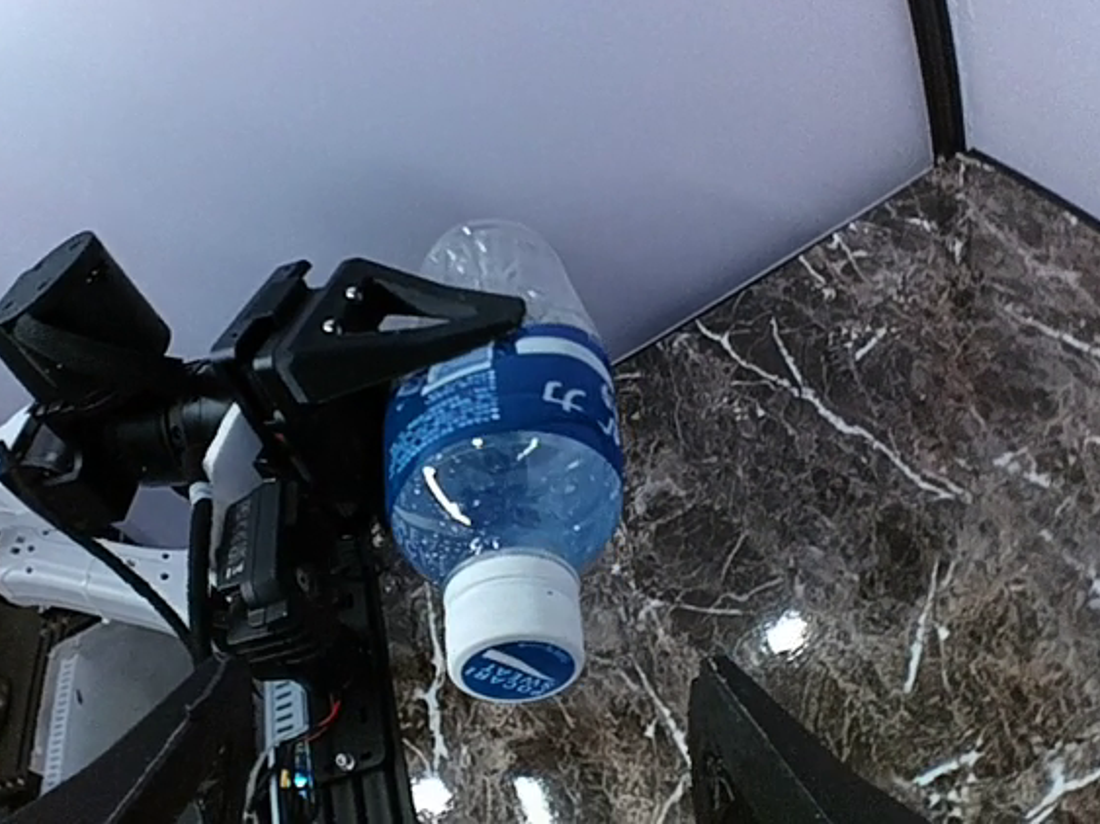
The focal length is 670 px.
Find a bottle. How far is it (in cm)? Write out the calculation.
Location: (501, 434)
Endpoints: (387, 462), (622, 462)
Size in pixels = 622 − 387 = 235 px
Actual size ≈ 6.2 cm
Depth = focal length × actual size ÷ size in pixels = 670 × 6.2 ÷ 235 = 17.7 cm
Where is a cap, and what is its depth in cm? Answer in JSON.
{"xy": [510, 604], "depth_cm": 13.1}
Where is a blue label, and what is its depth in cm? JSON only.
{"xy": [514, 668], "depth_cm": 13.0}
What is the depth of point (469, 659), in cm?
12.8
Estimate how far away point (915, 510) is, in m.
0.359
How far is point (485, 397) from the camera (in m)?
0.175
